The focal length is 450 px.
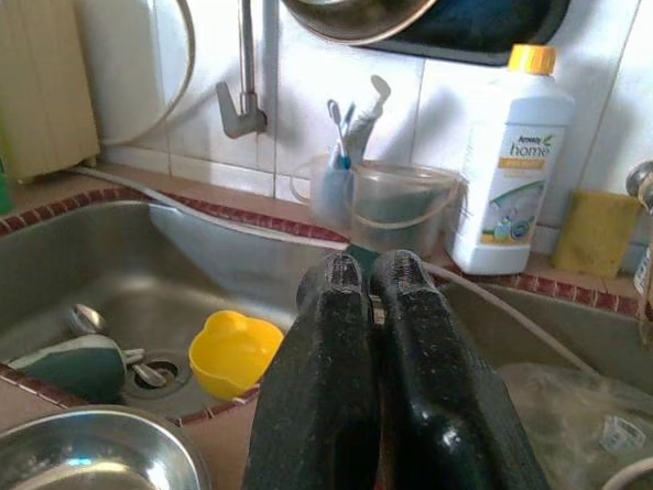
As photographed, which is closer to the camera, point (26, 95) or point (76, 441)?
point (76, 441)

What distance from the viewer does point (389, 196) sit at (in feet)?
1.496

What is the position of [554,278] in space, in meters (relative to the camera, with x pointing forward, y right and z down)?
(0.480, 0.247, 0.036)

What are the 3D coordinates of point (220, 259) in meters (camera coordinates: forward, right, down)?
(0.610, -0.146, 0.020)

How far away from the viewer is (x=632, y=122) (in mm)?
446

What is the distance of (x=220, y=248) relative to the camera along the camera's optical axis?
60.1 cm

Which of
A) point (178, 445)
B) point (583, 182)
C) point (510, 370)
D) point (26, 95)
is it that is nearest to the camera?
point (178, 445)

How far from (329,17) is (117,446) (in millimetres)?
427

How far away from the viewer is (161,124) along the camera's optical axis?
670 mm

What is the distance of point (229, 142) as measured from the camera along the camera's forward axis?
63.8 cm

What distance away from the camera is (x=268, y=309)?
23.67 inches

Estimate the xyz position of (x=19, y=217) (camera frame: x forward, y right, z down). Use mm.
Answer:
(536, -375, -34)

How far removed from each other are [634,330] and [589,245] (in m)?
0.096

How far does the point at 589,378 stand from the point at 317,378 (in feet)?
1.549

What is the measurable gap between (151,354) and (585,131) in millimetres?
568

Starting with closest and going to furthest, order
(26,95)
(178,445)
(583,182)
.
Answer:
(178,445)
(583,182)
(26,95)

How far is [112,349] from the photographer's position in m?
0.471

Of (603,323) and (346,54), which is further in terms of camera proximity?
(346,54)

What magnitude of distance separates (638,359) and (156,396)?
0.515 m

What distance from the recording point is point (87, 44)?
0.661 metres

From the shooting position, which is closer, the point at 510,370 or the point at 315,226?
the point at 510,370

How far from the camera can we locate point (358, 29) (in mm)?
460

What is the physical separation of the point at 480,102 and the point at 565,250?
19.0cm
